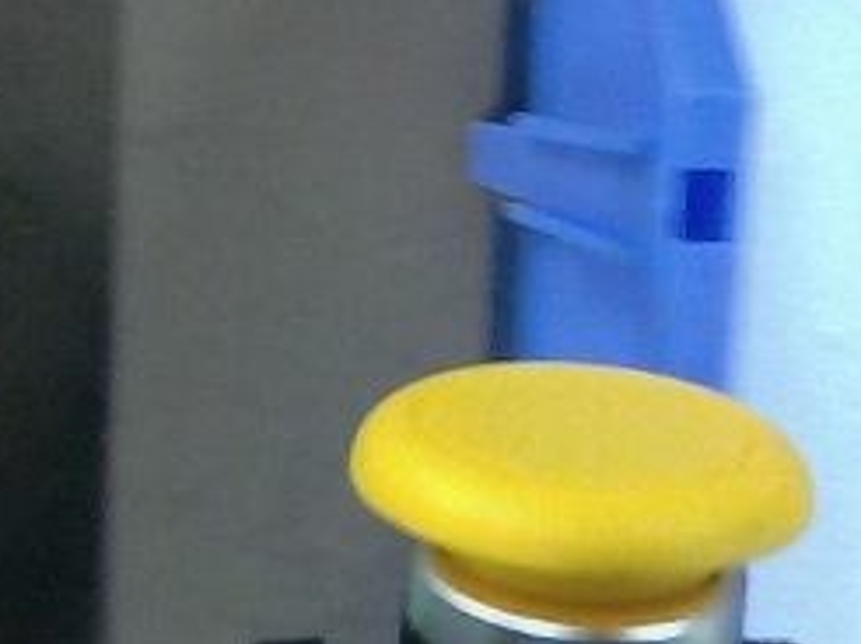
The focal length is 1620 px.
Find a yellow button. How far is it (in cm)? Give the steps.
Location: (579, 488)
Endpoints: (358, 493), (810, 493)
Size in pixels = 810 - 358 = 452 px
Physical size ≈ 4.0 cm
Depth = focal length × physical size / size in pixels = 1620 × 4.0 / 452 = 14.3 cm
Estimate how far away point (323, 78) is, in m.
0.346
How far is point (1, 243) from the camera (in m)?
0.338
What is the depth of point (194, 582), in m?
0.348
